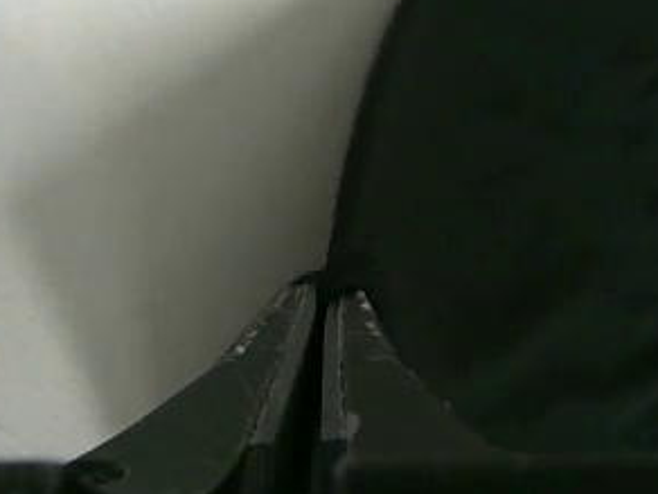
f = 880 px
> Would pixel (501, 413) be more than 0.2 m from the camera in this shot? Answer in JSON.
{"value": true}
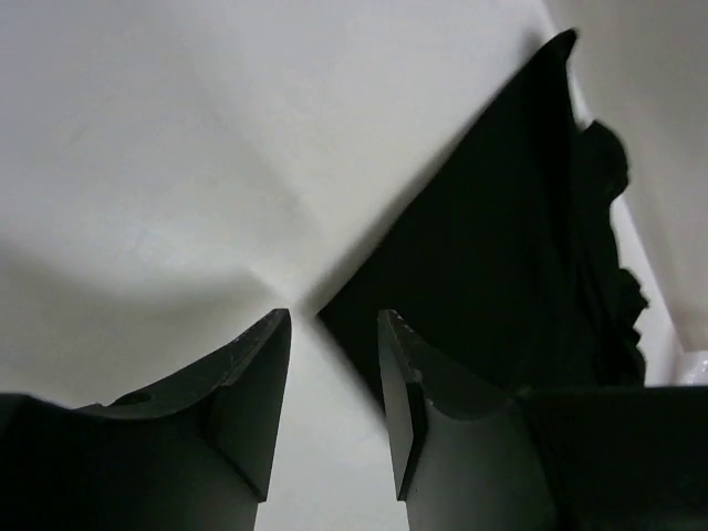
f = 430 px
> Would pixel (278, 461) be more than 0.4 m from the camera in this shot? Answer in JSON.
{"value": false}
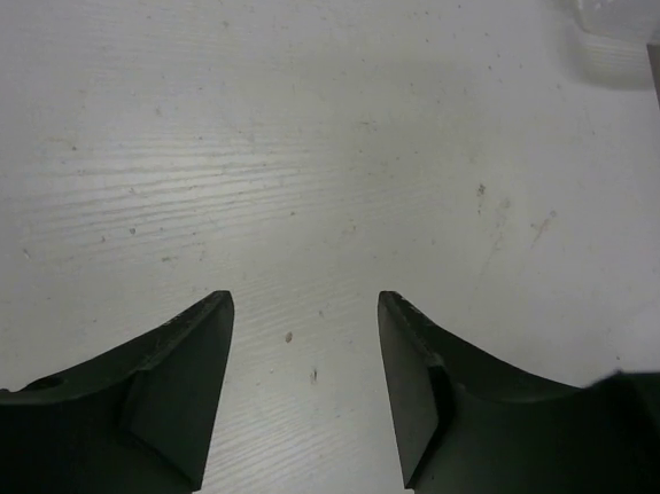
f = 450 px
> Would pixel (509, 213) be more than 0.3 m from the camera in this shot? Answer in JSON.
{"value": true}
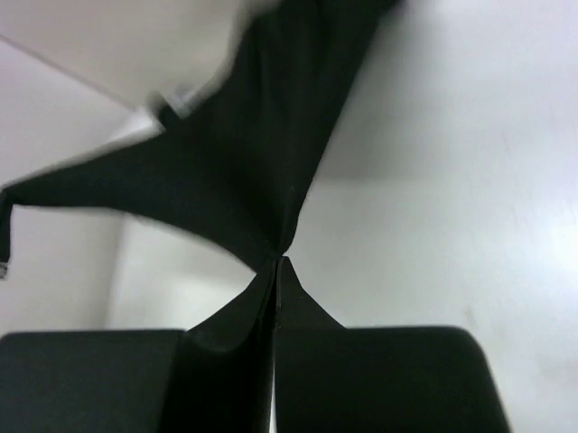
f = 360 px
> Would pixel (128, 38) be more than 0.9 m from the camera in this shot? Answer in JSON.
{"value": false}
